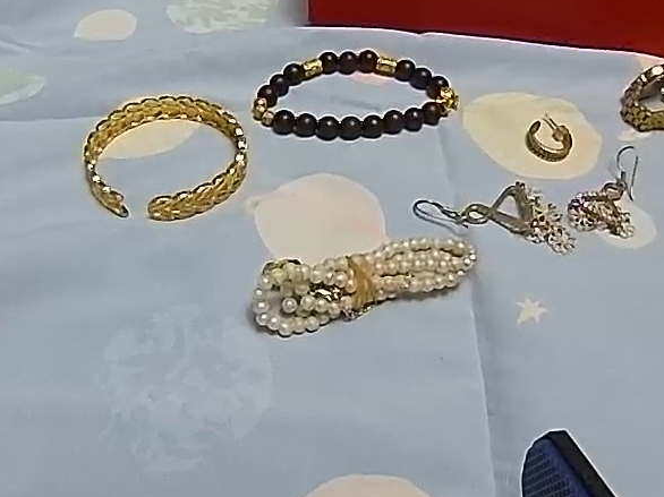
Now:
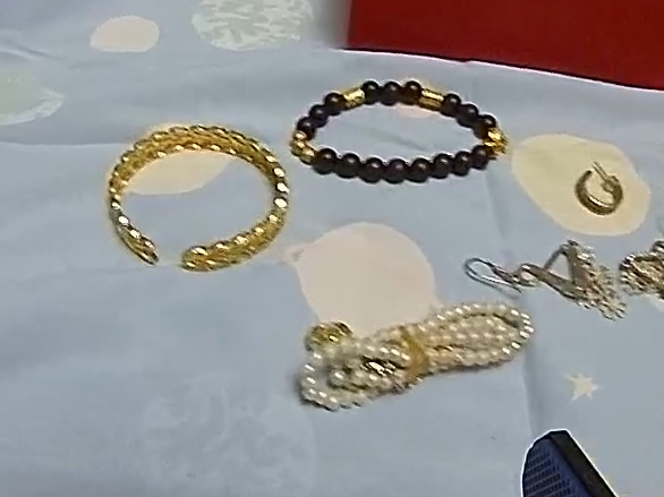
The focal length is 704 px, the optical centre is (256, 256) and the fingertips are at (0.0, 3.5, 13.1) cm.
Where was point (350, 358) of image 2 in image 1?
[298, 284]
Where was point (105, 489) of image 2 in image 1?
[74, 414]
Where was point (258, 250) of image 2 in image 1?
[219, 201]
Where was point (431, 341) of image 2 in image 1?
[377, 269]
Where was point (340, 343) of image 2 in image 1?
[289, 272]
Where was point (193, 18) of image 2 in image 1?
[168, 9]
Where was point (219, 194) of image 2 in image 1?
[185, 154]
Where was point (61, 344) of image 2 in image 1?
[39, 287]
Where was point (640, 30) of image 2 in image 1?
out of view
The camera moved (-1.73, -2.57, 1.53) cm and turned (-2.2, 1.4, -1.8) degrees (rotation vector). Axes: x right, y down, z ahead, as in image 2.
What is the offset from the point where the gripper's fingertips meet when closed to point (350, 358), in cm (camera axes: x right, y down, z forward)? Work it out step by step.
In image 1: (298, 284)
Lens distortion: small
Corrected for the turn = (298, 284) rotated by (2.2, -1.4, 1.8) degrees = (280, 258)
Disparity in y = 258 - 358 = -100 px
Pixels from centre = 258 - 256 = 2 px
Depth = (focal length * move down - pixels from centre * move ahead) / disparity = (704 * (-2.57) - 2 * 1.53) / (-100) = (-1809.28 - 3.06) / (-100) = -1812.34 / (-100) = 18.1 cm
Right of the camera = (x - centre x) * depth / focal length = (350 - 256) * 18.1 / 704 = 2.4 cm
Down from the camera = (y - centre y) * depth / focal length = (358 - 256) * 18.1 / 704 = 2.6 cm
Offset = (right, down, depth) - fingertips = (2.4, 2.6, 18.1) - (0.0, 3.5, 13.1) = (2.4, -0.9, 5.0) cm
If I closed now, would that point be between the fingertips? no
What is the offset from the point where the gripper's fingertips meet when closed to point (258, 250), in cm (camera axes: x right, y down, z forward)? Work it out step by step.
In image 1: (219, 201)
Lens distortion: small
Corrected for the turn = (219, 201) rotated by (2.2, -1.4, 1.8) degrees = (204, 172)
Disparity in y = 172 - 250 = -78 px
Pixels from centre = 172 - 256 = -84 px
Depth = (focal length * move down - pixels from centre * move ahead) / disparity = (704 * (-2.57) - (-84) * 1.53) / (-78) = (-1809.28 - (-128.52)) / (-78) = -1680.76 / (-78) = 21.5 cm
Right of the camera = (x - centre x) * depth / focal length = (258 - 256) * 21.5 / 704 = 0.1 cm
Down from the camera = (y - centre y) * depth / focal length = (250 - 256) * 21.5 / 704 = -0.2 cm
Offset = (right, down, depth) - fingertips = (0.1, -0.2, 21.5) - (0.0, 3.5, 13.1) = (0.1, -3.7, 8.4) cm
If I closed now, would that point be between the fingertips? no
